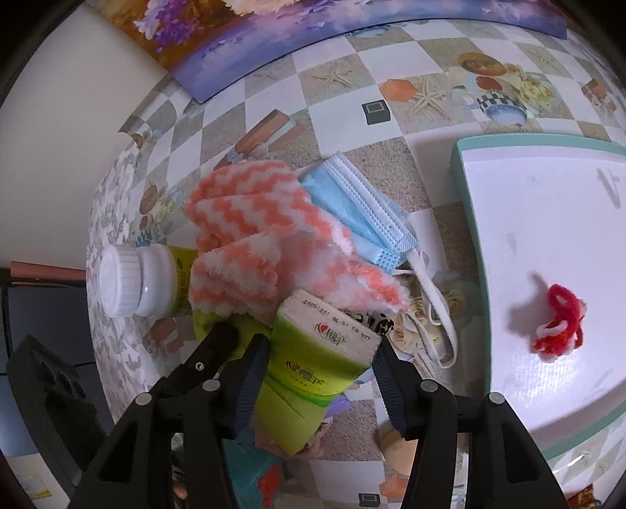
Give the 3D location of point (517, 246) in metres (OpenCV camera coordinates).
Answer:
(0.135, -0.020, 0.119)

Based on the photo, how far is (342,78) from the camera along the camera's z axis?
17.0cm

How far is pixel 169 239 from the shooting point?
0.242 metres

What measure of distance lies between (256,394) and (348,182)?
0.131 metres

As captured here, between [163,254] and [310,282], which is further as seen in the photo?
[163,254]

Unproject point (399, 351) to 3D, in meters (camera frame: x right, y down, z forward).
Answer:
(0.056, 0.051, 0.151)

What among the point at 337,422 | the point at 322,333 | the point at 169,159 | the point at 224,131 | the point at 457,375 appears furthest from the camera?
the point at 169,159

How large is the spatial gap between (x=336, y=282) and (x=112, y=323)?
43.5 centimetres

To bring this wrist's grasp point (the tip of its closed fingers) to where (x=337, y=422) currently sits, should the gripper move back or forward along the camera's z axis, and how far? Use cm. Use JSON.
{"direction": "forward", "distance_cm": 3.5}

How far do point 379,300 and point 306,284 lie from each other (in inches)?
1.44

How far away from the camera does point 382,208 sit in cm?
13.9

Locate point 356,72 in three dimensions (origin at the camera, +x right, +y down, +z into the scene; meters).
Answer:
(0.037, -0.192, 0.165)

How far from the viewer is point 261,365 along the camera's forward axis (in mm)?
101

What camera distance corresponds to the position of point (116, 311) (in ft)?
0.378

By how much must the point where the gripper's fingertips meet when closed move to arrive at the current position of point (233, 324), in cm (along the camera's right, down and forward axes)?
(-5.2, -0.6, 1.0)

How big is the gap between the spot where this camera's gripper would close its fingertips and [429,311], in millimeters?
75

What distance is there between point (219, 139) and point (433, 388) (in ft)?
0.933

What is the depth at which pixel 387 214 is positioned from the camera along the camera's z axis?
13.8cm

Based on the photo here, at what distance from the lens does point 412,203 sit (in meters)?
0.150

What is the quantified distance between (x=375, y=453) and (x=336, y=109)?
29.0 cm

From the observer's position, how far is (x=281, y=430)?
119mm

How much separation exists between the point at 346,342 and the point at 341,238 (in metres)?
0.057

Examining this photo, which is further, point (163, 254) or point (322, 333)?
point (163, 254)

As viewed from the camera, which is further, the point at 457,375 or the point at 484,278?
the point at 457,375

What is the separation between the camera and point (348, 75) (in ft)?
0.550

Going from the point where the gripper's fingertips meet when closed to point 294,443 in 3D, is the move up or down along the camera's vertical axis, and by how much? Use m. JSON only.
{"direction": "down", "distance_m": 0.064}

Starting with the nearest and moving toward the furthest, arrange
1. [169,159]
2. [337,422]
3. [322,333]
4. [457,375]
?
1. [322,333]
2. [457,375]
3. [337,422]
4. [169,159]
